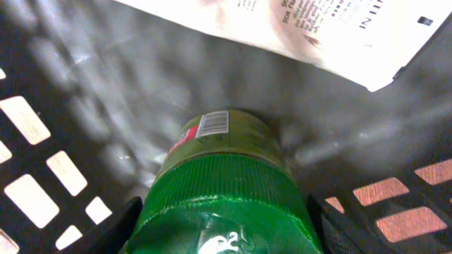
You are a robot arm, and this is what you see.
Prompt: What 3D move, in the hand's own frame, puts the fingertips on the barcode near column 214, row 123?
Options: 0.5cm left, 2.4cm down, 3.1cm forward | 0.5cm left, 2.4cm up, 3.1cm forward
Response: 0.5cm left, 2.4cm up, 3.1cm forward

